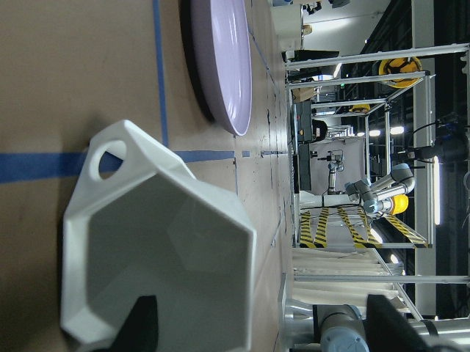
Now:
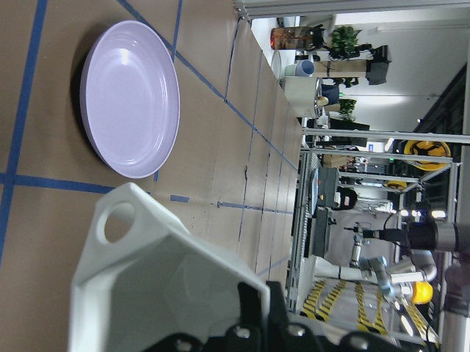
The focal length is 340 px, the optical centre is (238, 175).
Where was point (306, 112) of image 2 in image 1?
[294, 44]
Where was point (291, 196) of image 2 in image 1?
[285, 136]
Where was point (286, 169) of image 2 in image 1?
[281, 108]
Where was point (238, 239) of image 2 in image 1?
[271, 186]
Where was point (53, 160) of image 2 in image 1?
[186, 128]
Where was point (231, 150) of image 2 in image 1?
[260, 94]
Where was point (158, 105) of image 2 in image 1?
[230, 46]
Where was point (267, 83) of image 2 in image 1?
[267, 15]
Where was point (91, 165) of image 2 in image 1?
[205, 128]
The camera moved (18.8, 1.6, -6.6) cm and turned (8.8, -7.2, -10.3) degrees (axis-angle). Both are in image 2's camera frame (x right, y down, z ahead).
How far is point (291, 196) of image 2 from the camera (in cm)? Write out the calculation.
Same point in image 1: (285, 136)
Lens distortion: small
With the camera's turn undone = (285, 136) rotated by (-8.8, 7.2, 10.3) degrees = (331, 201)
Shift in x = 331 - 291 = 40 px
Pixels from centre = 331 - 238 = 93 px
Depth = (focal length · move right - pixels from centre · move ahead) / shift = (340 · 18.8 - 93 · (-6.6)) / 40 = (6392 - (-613.8)) / 40 = 7005.8 / 40 = 175.1 cm
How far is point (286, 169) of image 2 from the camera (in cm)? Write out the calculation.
Same point in image 1: (281, 108)
Lens distortion: small
With the camera's turn undone = (281, 108) rotated by (-8.8, 7.2, 10.3) degrees = (331, 172)
Shift in x = 331 - 286 = 45 px
Pixels from centre = 331 - 238 = 93 px
Depth = (focal length · move right - pixels from centre · move ahead) / shift = (340 · 18.8 - 93 · (-6.6)) / 45 = (6392 - (-613.8)) / 45 = 7005.8 / 45 = 155.7 cm
